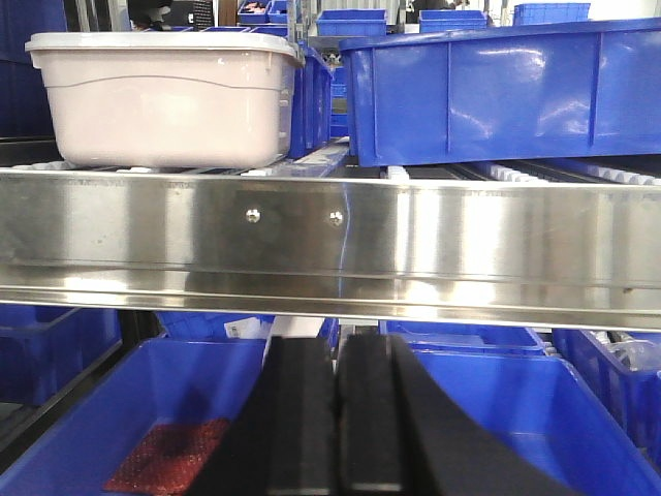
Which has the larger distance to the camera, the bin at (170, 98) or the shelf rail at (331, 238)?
the bin
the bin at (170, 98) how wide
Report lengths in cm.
15.7 cm
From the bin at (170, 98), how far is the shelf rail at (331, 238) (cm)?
33.9 cm
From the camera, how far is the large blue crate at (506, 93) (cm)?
67.0 cm
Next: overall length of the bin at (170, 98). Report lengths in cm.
28.3 cm
